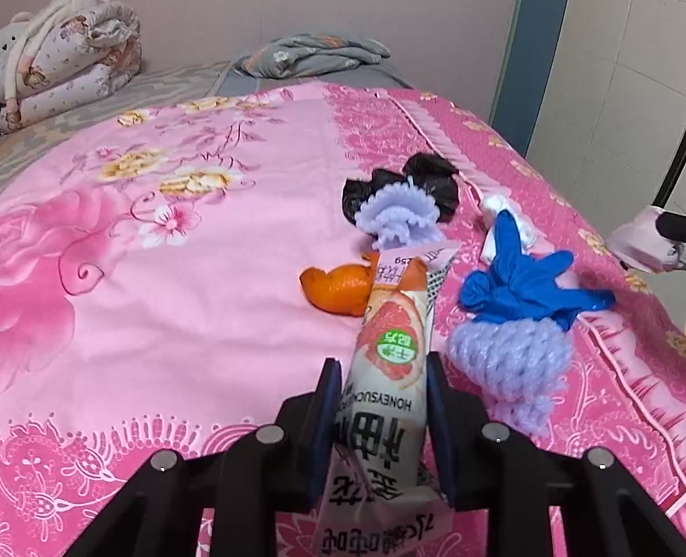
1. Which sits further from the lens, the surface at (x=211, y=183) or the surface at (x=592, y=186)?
The surface at (x=592, y=186) is more distant.
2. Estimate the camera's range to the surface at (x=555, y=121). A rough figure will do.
117 centimetres, roughly.
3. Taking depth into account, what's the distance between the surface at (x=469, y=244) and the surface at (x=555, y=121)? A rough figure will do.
Close to 131 centimetres.
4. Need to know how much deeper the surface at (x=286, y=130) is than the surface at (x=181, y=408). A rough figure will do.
It's 32 centimetres farther away.
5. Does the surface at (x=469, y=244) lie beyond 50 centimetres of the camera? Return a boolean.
False
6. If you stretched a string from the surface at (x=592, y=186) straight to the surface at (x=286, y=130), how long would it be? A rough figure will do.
They're about 113 centimetres apart.
